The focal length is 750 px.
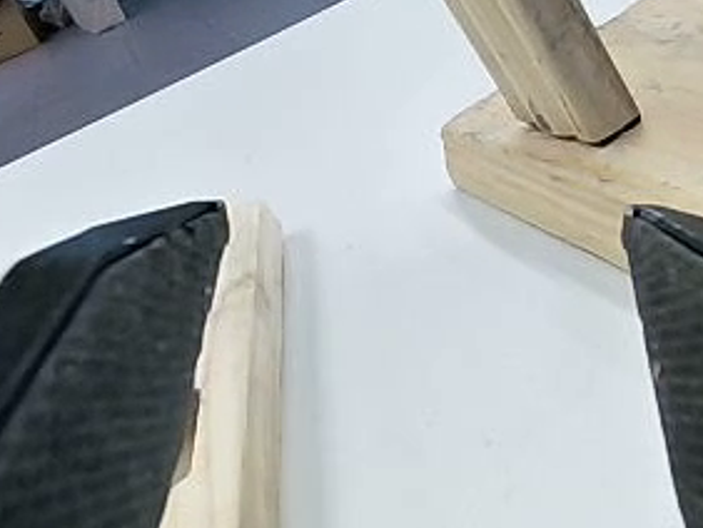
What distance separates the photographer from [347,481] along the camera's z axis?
0.193 metres

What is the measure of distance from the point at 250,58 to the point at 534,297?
1.091 ft

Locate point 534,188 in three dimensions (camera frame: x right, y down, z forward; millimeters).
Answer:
(54, -23, 218)

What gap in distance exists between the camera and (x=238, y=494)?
0.554ft

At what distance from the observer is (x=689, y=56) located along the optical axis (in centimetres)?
22.9

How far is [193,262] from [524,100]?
0.485ft

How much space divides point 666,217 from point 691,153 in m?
0.119

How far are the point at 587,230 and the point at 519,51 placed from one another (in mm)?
56

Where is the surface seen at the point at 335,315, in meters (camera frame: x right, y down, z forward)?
(-0.005, 0.016, 0.249)

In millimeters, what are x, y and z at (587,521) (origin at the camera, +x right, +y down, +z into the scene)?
(49, 53, 158)

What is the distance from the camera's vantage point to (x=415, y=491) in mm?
182

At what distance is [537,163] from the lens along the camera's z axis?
213 mm

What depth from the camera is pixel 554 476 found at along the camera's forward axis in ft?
0.554

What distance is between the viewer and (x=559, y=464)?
171mm

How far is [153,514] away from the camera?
0.087 metres

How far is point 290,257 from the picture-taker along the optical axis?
285 millimetres
